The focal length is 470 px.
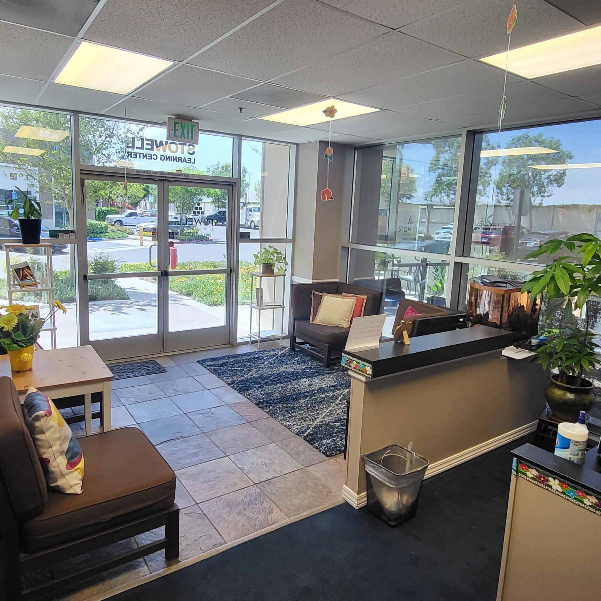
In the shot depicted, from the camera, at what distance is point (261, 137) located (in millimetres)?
5751

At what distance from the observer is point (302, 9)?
6.82 ft

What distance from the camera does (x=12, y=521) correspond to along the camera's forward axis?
6.09 feet

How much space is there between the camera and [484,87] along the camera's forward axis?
124 inches

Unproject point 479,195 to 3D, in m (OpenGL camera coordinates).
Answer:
(1.81, 1.07, -4.70)

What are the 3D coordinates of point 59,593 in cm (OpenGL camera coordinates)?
(-109, -132, -214)

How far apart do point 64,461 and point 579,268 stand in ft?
9.32

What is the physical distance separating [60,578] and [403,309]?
374cm

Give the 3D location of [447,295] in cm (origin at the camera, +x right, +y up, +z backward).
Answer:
(158, 6, -503)

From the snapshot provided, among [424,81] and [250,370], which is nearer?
[424,81]

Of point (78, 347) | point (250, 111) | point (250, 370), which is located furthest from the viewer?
point (250, 370)

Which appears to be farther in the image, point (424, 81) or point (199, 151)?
point (199, 151)

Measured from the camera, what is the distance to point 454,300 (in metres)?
4.97

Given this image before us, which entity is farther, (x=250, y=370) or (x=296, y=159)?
(x=296, y=159)

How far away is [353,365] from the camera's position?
2748mm

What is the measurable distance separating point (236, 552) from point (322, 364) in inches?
121

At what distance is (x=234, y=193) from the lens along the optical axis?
5.76 m

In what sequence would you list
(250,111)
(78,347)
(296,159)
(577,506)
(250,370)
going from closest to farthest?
(577,506)
(78,347)
(250,111)
(250,370)
(296,159)

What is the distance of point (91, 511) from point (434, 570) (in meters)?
1.66

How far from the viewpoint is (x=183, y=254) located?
554cm

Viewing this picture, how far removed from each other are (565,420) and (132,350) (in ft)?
14.1

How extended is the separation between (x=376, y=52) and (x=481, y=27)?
597 millimetres

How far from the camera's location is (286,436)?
3.70m
